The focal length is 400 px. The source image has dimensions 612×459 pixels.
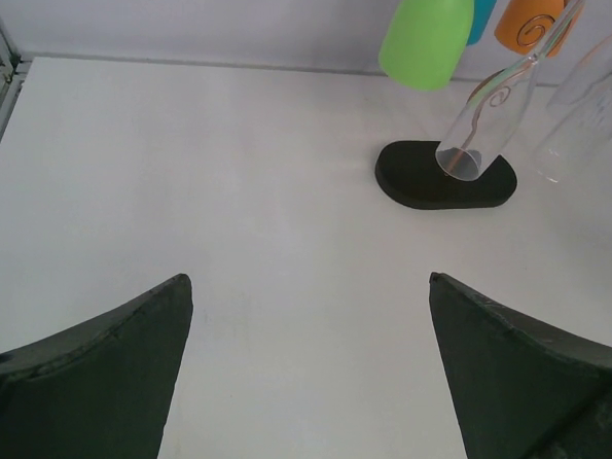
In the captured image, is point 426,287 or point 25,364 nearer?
point 25,364

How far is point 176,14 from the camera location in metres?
0.623

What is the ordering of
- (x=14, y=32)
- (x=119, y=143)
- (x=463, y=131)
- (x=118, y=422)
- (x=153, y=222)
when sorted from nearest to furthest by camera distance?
(x=118, y=422), (x=463, y=131), (x=153, y=222), (x=119, y=143), (x=14, y=32)

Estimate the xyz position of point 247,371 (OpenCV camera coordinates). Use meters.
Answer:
(-0.057, 0.139, 0.391)

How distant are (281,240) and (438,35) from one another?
273mm

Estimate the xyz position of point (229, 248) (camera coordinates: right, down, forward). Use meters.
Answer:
(-0.088, 0.022, 0.469)

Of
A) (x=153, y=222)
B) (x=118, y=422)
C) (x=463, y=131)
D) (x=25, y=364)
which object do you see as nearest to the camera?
(x=25, y=364)

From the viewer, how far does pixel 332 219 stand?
0.517m

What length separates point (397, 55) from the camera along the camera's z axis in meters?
0.401

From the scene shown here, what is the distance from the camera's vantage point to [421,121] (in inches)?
26.22

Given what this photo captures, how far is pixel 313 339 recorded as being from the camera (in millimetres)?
420

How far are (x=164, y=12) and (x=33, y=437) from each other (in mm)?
684

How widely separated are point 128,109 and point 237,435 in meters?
0.462

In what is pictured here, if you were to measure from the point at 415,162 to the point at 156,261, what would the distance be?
0.375 meters

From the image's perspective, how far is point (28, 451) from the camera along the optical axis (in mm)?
67

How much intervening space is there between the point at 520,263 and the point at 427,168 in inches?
7.16

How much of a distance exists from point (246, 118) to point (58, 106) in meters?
0.259

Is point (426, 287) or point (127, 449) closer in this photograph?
point (127, 449)

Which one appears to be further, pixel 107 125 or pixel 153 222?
pixel 107 125

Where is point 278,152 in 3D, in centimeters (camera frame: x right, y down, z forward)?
(-3.9, -10.9, 57.1)

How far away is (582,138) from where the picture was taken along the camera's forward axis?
0.418 meters

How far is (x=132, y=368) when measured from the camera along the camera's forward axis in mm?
100

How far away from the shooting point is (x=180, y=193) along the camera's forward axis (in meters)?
0.504
